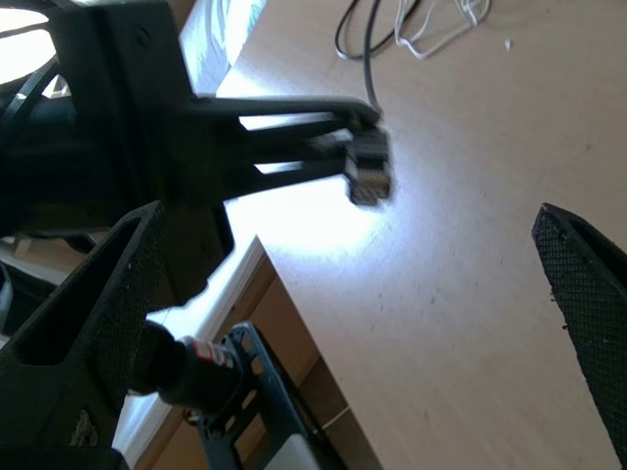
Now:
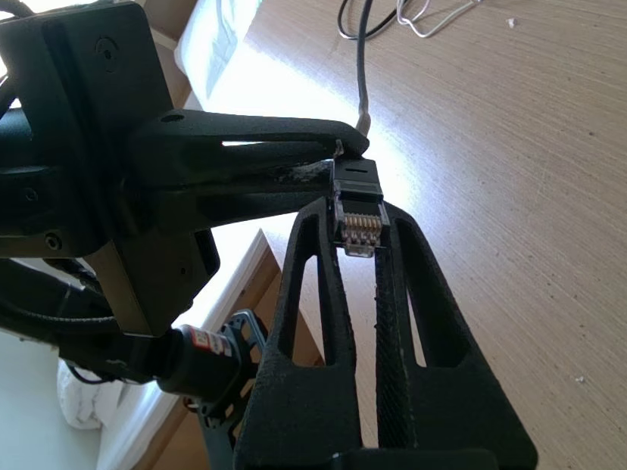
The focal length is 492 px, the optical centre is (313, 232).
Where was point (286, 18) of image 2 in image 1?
[281, 38]
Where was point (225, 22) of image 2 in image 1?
[214, 41]
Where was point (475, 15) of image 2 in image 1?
[471, 37]
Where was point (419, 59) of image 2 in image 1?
[418, 78]
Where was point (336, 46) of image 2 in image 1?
[334, 65]
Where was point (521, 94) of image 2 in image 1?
[519, 110]
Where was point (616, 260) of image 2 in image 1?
hidden
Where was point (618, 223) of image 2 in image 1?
[617, 230]
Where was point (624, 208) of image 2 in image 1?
[622, 215]
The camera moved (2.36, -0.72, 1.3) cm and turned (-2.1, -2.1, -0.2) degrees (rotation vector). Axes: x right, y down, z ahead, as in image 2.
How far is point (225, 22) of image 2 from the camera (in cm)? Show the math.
Same point in image 1: (214, 41)
Lens distortion: small
Without the rotation = (214, 41) rotated by (2.1, 2.1, 0.2) degrees = (232, 21)
Parallax in x = 232 - 225 = 7 px, too small to triangulate
Depth by eye ≈ 179.0 cm
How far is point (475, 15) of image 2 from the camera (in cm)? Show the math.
Same point in image 1: (471, 37)
Lens distortion: small
Without the rotation = (471, 37) rotated by (2.1, 2.1, 0.2) degrees = (495, 14)
Parallax in x = 495 - 475 = 20 px
Pixels from centre = 495 - 313 = 182 px
Depth = (focal length * move right - pixels from centre * move ahead) / parallax = (492 * 2.36 - 182 * 1.3) / 20 = (1161.12 - 236.6) / 20 = 924.52 / 20 = 46.2 cm
